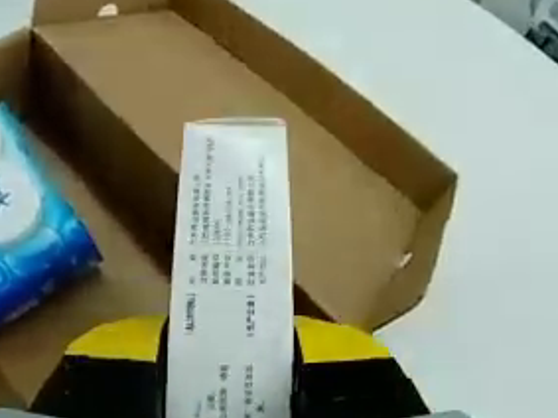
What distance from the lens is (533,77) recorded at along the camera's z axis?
23.84 inches

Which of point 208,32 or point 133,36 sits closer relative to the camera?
point 133,36

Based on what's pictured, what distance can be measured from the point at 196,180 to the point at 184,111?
167mm

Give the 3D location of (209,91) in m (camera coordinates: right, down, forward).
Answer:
(-0.048, -0.083, 0.285)

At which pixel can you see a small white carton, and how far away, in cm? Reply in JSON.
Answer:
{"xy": [227, 344], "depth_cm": 8.9}

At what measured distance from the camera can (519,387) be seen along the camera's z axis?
0.305 meters

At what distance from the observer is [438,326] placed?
31.8 centimetres

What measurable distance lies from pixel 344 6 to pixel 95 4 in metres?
0.374

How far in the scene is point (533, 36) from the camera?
2176mm

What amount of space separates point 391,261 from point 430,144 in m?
0.222

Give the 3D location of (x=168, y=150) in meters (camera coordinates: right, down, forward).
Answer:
(-0.061, -0.032, 0.222)

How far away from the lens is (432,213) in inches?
11.18

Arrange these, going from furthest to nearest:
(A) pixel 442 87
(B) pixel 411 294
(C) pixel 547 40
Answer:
(C) pixel 547 40 → (A) pixel 442 87 → (B) pixel 411 294

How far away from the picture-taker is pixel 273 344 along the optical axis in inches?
3.55

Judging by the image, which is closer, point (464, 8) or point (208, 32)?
point (208, 32)

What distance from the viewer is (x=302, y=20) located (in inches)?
19.18

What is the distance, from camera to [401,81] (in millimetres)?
473

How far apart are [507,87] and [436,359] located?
0.446 meters
